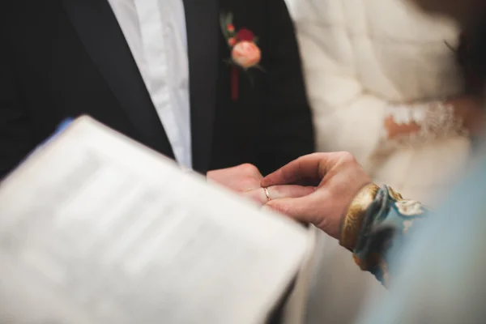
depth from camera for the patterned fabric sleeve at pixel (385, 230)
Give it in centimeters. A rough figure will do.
55cm
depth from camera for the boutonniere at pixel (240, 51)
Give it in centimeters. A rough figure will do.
70cm
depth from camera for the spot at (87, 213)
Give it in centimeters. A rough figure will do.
54cm
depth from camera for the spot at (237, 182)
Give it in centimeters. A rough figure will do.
65cm
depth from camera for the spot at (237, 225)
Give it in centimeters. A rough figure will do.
54cm
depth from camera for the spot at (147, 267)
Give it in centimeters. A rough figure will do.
52cm
